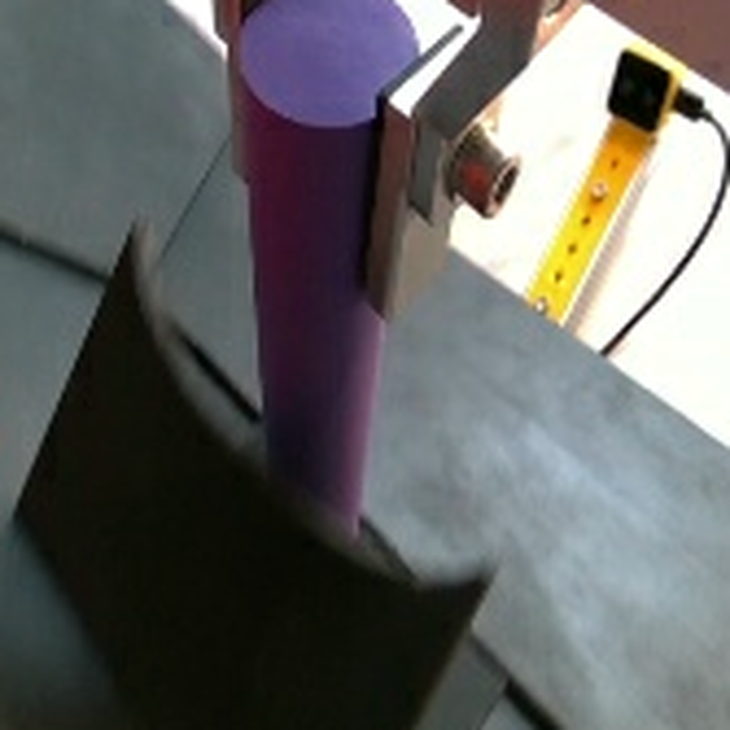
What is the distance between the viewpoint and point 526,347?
1.578 ft

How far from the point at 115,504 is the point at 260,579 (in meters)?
0.05

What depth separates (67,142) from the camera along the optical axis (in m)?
0.43

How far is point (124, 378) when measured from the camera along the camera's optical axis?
18.1 centimetres

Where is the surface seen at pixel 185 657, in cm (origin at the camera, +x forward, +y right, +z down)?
(16.2, -4.3, 5.3)

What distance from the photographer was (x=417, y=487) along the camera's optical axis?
1.335 feet

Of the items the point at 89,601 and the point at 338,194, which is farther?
the point at 89,601

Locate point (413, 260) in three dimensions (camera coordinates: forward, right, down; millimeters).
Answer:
(123, 8, -14)

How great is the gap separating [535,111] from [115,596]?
535 millimetres

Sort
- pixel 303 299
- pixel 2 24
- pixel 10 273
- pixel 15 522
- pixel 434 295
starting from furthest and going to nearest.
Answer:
pixel 434 295 > pixel 2 24 > pixel 10 273 > pixel 15 522 > pixel 303 299

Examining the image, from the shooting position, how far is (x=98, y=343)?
0.612 ft

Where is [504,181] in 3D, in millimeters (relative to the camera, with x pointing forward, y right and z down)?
(112, 22, -22)

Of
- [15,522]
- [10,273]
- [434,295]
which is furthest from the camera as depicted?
[434,295]

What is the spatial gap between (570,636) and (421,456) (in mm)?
109

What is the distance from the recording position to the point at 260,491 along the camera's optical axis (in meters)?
0.16

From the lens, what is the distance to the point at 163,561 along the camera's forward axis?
6.61 inches

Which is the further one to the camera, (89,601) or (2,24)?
(2,24)

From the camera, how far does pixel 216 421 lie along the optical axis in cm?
16.9

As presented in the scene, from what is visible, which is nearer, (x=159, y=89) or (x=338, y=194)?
(x=338, y=194)

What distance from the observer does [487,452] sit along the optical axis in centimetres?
42.6

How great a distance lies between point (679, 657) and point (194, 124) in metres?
0.44

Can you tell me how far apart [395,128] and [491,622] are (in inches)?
11.49

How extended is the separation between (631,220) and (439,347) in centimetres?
22.2
